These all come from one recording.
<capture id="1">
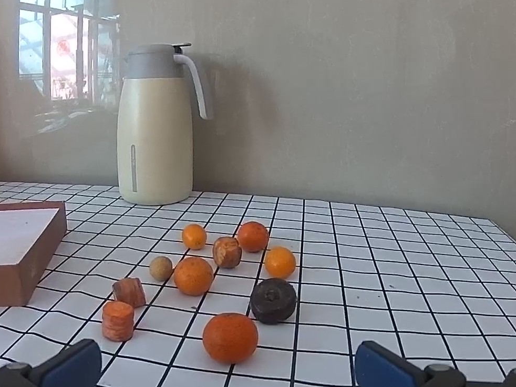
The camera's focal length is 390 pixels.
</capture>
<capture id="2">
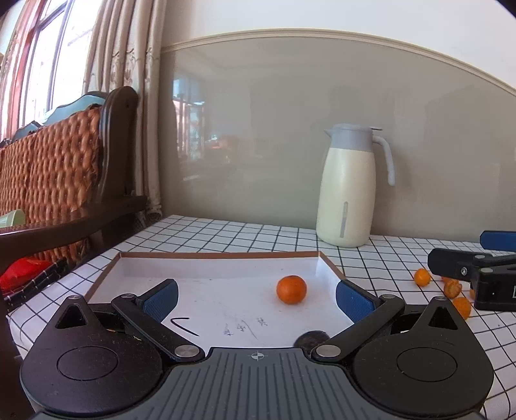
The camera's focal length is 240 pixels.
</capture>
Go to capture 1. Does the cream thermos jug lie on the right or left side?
left
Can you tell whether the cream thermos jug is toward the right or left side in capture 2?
right
